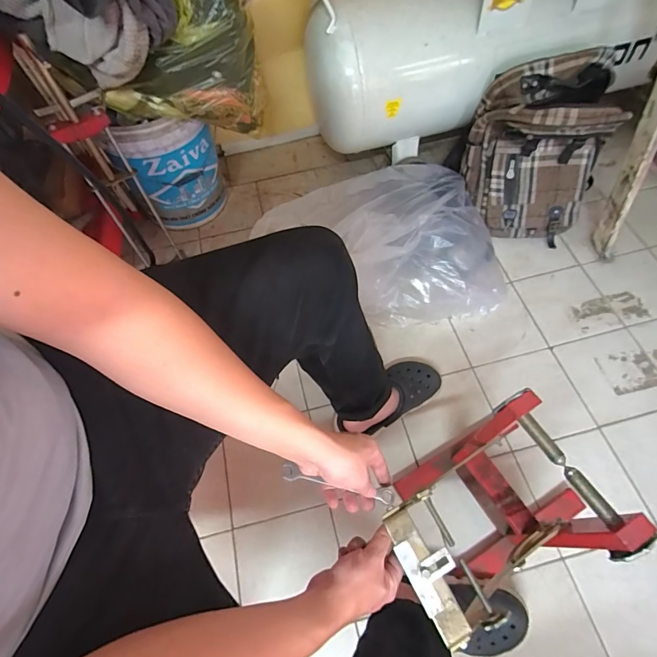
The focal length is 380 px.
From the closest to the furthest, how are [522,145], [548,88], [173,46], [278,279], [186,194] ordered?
[278,279] → [173,46] → [548,88] → [522,145] → [186,194]

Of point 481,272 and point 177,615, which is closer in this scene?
point 177,615

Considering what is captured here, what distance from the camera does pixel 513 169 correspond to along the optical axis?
0.941 metres

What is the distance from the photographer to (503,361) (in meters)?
0.878

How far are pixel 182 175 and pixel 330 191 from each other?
1.324 ft

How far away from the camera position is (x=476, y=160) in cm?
97.0

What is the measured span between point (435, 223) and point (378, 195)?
144 millimetres

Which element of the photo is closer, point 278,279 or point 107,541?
point 107,541

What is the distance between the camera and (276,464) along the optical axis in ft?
2.720

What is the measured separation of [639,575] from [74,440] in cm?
88.4

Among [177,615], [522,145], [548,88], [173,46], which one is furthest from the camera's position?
[522,145]

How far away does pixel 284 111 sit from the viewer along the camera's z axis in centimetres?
117.7

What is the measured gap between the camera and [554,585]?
26.55 inches

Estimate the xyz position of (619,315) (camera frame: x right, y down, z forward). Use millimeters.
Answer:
(686, -31, 900)

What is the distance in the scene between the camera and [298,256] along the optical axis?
1.477ft

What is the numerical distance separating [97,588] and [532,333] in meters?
0.921

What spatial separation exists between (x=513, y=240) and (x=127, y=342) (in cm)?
101.3

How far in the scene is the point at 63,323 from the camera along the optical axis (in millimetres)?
252

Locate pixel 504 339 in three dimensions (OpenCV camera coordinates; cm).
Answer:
(41.6, 2.6, 90.2)

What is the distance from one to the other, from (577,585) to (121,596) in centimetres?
75.3

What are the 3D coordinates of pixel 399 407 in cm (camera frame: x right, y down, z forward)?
(14.8, 16.4, 79.6)

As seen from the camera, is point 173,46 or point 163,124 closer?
point 173,46

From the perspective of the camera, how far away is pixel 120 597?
0.278 metres
